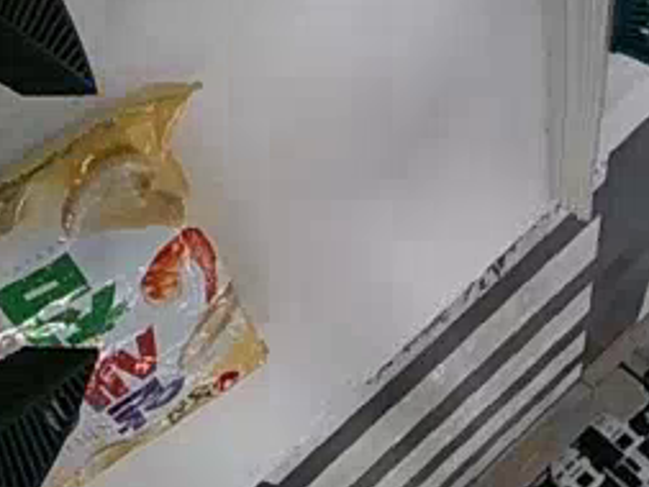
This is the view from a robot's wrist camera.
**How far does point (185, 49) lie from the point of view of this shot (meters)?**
0.263

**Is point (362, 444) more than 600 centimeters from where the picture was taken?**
No.

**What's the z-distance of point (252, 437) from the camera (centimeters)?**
54.6

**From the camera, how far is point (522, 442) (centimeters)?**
616.3

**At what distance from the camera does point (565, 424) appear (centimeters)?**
653.3

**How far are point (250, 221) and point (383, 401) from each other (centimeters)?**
272.7

